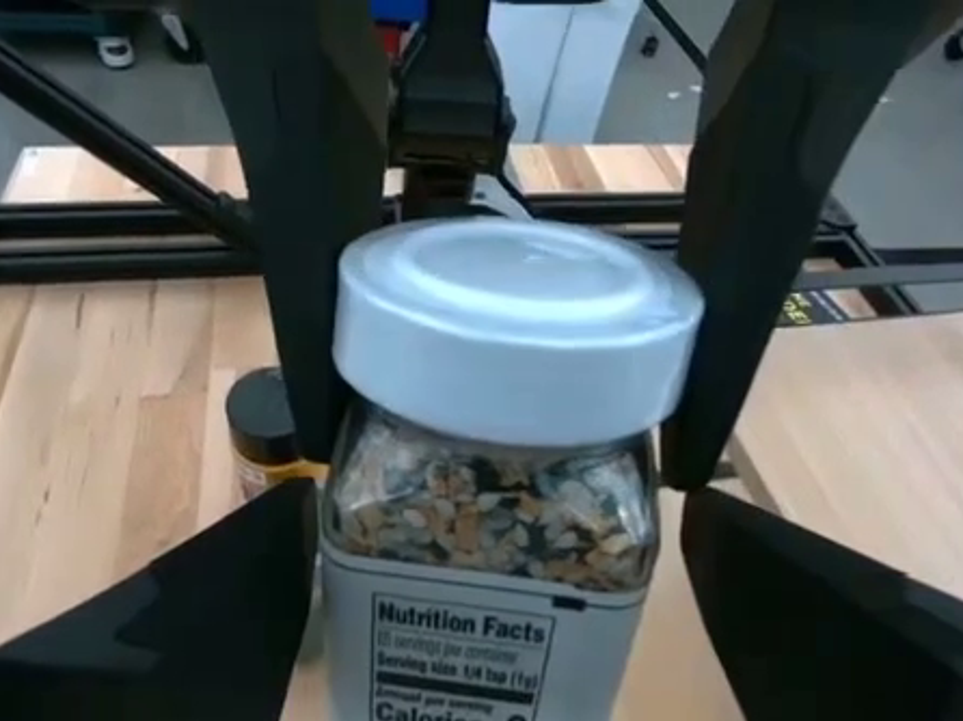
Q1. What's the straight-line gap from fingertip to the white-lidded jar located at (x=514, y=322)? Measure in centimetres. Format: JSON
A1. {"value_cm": 4.5}

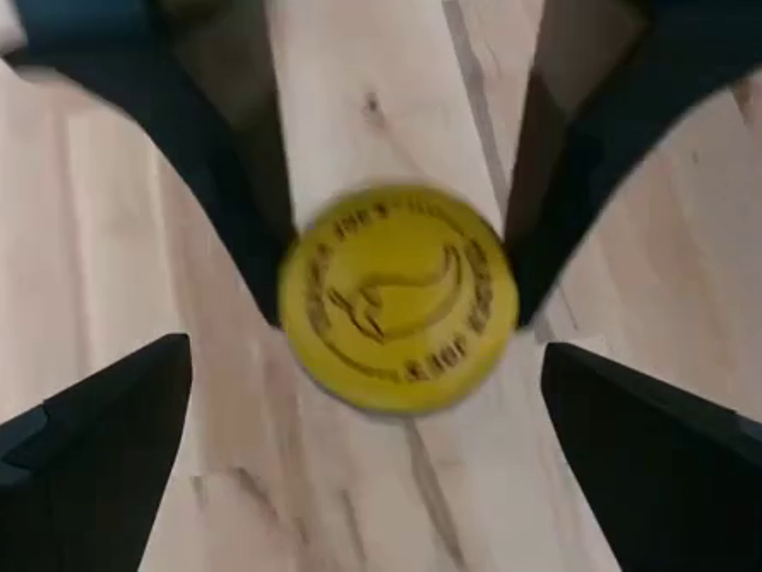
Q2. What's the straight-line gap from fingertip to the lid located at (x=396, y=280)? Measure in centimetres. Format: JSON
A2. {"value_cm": 1.7}

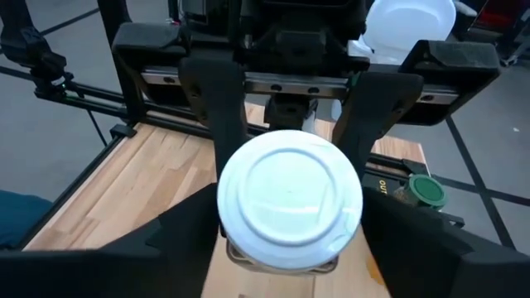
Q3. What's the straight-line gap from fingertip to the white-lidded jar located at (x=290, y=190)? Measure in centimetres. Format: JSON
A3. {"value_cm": 2.9}

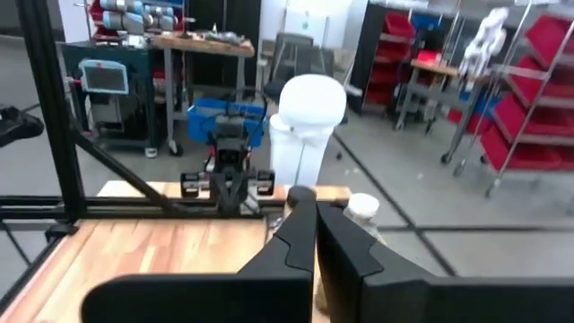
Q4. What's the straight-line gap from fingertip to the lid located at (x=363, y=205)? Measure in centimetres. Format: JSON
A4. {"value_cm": 35.1}

